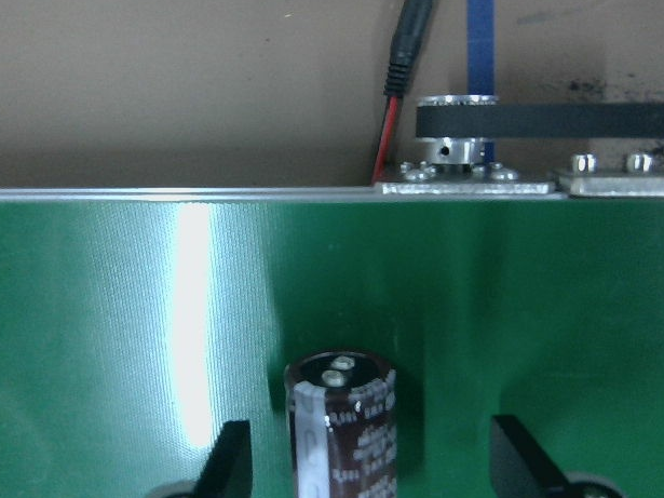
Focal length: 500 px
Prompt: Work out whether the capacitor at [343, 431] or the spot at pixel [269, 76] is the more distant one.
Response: The spot at pixel [269, 76].

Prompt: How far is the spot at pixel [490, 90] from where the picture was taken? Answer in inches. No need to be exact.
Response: 8 inches.

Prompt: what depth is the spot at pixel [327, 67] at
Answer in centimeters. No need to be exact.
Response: 20 centimeters.

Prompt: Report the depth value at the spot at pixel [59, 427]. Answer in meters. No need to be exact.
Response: 0.17 meters.

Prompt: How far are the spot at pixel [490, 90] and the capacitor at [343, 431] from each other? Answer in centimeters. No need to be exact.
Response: 14 centimeters.

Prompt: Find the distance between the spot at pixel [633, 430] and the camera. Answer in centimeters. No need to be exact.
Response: 15 centimeters.

